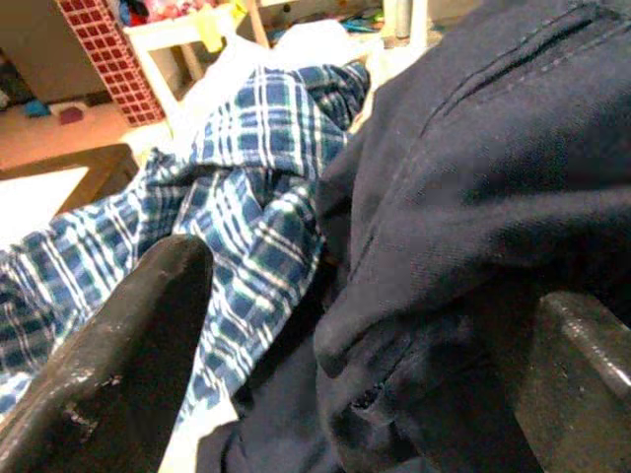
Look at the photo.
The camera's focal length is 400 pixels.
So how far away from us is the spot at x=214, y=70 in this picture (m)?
Around 0.365 meters

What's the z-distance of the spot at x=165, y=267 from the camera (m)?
Around 0.079 meters

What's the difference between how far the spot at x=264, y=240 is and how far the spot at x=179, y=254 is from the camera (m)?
Around 0.107 meters

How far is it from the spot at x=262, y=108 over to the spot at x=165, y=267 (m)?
Around 0.144 meters

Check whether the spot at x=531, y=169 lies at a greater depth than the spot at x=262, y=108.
Nope

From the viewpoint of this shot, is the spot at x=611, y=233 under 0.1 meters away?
Yep

